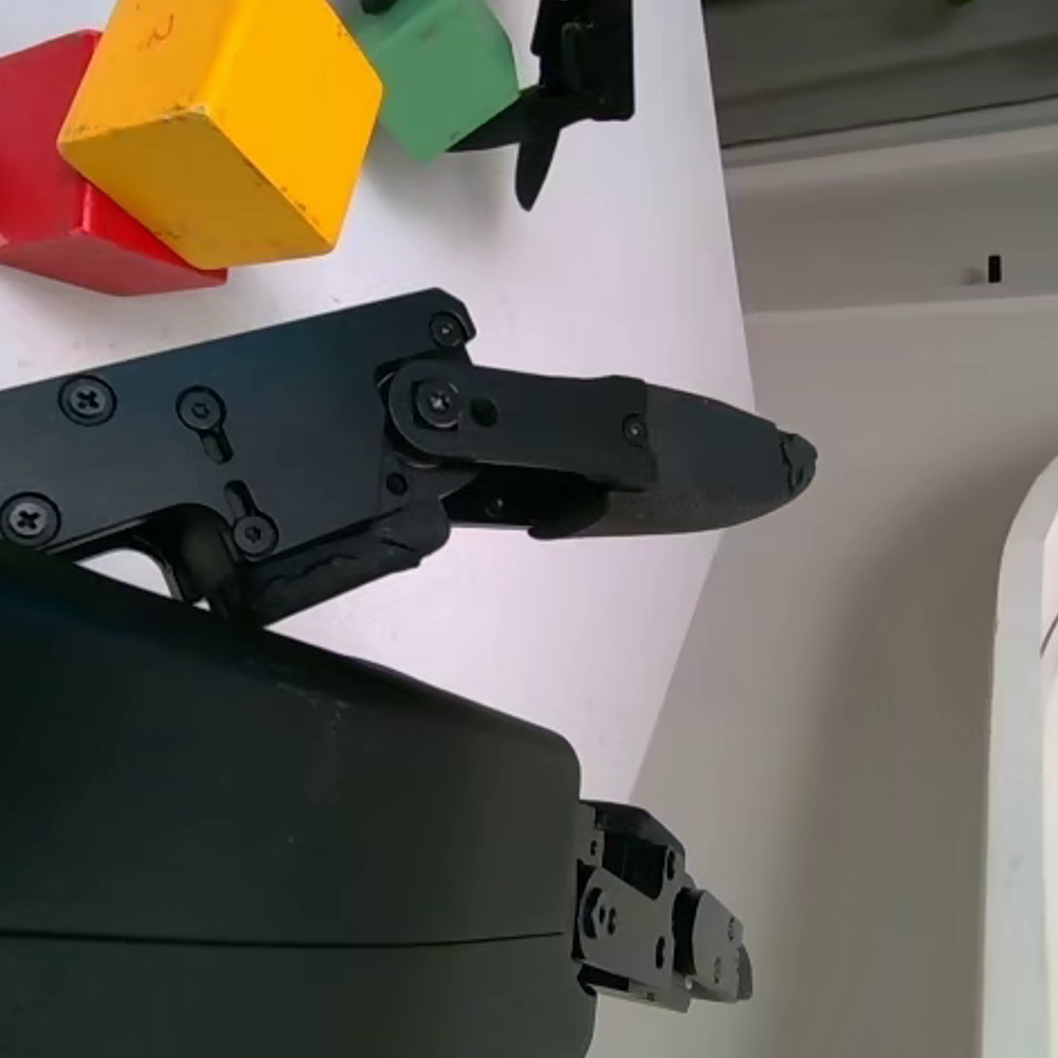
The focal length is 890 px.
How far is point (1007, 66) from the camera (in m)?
2.26
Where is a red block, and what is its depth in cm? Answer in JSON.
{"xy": [43, 221], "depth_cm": 21.0}
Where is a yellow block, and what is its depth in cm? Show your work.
Pixel: (227, 102)
Opposite edges: (91, 67), (363, 161)
Apparent size = sqrt((363 - 91)**2 + (161 - 67)**2) = 288 px
Actual size ~ 6.2 cm
Depth = focal length * actual size / apparent size = 890 * 6.2 / 288 = 19.2 cm
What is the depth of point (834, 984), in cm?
83.2
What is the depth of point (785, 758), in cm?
103.4
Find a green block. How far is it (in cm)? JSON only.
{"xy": [436, 48], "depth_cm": 32.2}
